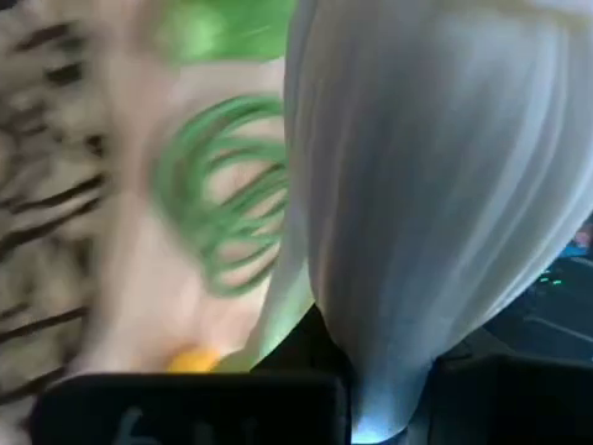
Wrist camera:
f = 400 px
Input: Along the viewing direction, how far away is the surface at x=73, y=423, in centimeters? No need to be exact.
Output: The depth is 4 centimeters.
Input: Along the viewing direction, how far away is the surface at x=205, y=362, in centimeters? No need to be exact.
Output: The depth is 33 centimeters.
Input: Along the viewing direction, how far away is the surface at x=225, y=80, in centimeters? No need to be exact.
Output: The depth is 28 centimeters.
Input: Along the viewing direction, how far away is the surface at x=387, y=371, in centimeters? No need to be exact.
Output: The depth is 7 centimeters.
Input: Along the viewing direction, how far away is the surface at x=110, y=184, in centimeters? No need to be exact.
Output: The depth is 24 centimeters.
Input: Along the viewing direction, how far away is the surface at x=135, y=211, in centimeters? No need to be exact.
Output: The depth is 26 centimeters.
